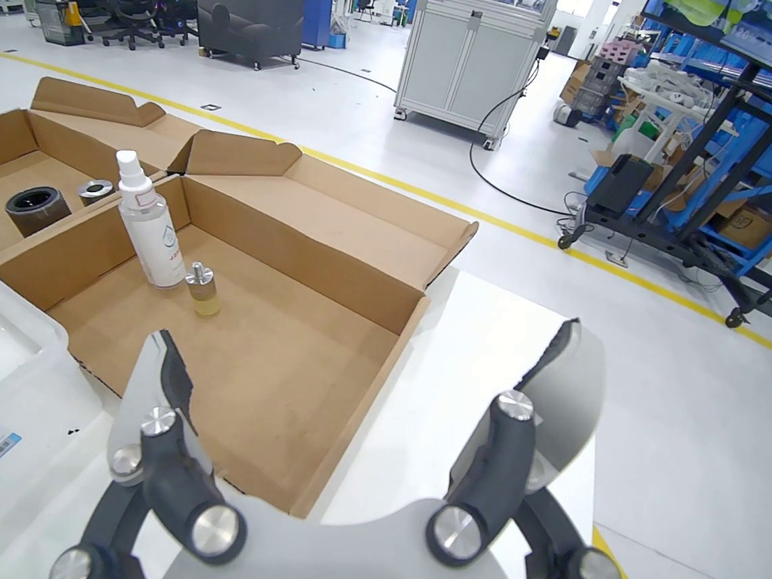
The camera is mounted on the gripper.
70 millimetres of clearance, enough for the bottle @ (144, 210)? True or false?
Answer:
True.
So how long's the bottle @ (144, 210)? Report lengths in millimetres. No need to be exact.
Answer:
139 millimetres.
